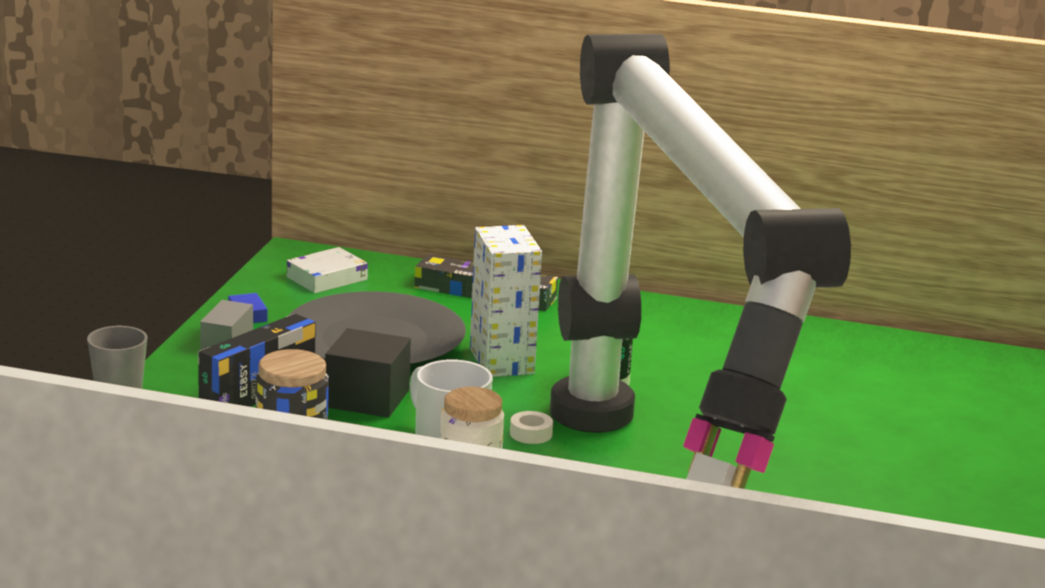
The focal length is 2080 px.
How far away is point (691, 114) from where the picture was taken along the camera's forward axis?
2.305 m

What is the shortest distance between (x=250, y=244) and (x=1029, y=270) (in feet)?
8.600

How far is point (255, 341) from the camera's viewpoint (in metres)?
2.627

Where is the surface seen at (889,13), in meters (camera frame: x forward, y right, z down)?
(5.063, 0.894, -0.683)

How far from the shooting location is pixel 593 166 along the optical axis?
249.5 cm

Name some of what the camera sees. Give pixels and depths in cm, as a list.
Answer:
- plate (387,317): 291.3 cm

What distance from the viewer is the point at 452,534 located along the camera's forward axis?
2.090m

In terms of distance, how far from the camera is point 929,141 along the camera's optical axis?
9.471 feet

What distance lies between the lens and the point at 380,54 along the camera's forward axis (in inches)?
119.98

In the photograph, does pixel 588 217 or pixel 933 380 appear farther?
pixel 933 380

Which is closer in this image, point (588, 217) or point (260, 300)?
point (588, 217)

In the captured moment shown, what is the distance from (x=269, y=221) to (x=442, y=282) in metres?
2.352

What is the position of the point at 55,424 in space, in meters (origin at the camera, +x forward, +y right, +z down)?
(2.164, -0.486, 0.136)

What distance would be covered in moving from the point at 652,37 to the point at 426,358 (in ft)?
1.892

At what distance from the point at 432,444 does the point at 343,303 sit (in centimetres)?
88.9

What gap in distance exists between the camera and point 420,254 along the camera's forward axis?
10.340 feet

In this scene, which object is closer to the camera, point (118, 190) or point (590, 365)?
point (590, 365)

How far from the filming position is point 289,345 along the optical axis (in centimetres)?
266.8
